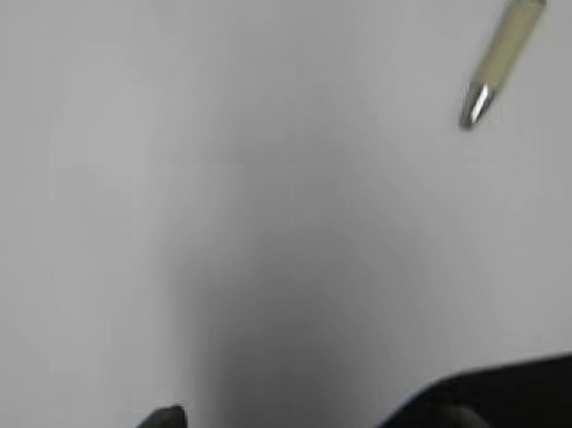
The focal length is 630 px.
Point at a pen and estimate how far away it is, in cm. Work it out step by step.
Position in the image: (494, 76)
Edges: (484, 54), (512, 68)
Apparent size = √((512 - 484)² + (68 - 54)²) = 31 px
Real size ≈ 1.1 cm
Depth = focal length × real size / apparent size = 630 × 1.1 / 31 = 22.4 cm
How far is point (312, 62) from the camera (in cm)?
23.0
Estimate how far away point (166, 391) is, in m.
0.246
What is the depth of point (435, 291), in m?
0.251
